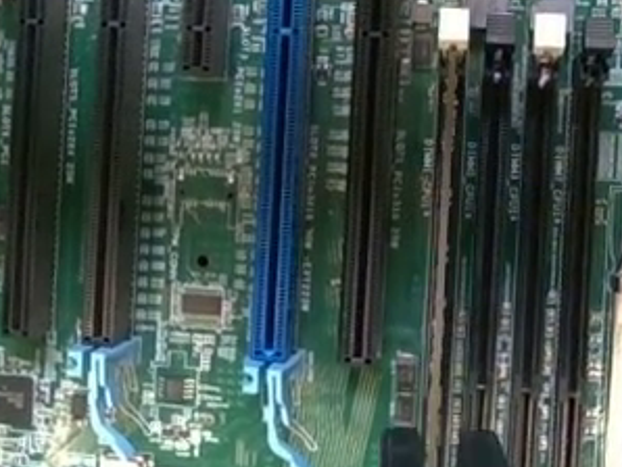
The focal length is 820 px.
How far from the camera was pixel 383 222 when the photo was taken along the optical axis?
0.192m

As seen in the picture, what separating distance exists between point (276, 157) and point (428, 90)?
0.128ft

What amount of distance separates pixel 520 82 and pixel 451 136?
0.078 feet

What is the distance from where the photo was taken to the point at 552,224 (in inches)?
7.35

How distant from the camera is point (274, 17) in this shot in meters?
0.186

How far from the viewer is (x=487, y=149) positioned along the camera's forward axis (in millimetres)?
186

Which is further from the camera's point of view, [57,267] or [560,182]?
[57,267]

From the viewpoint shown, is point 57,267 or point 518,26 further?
point 57,267

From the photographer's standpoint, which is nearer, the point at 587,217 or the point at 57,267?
the point at 587,217

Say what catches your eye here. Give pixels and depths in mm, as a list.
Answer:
- green motherboard (209,242): 203 mm

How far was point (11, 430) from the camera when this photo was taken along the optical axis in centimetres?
21.6

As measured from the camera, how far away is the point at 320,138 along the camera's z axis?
7.71 inches

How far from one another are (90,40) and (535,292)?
0.123 meters

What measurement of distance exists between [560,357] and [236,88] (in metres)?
0.099

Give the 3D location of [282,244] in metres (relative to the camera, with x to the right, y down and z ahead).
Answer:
(-0.006, 0.002, 0.193)

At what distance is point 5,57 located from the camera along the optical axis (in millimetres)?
207

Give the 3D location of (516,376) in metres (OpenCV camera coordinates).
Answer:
(0.047, 0.033, 0.190)

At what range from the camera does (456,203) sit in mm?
189
